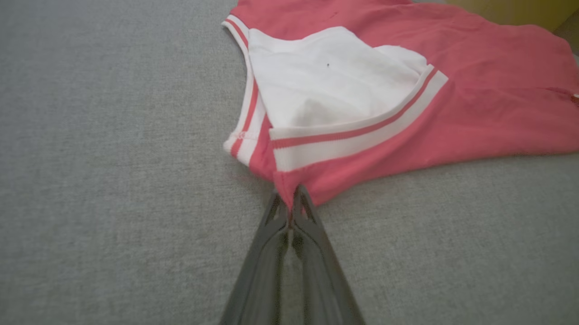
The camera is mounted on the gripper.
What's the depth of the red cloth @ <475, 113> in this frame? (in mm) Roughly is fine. 166
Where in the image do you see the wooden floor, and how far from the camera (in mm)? no wooden floor in this image
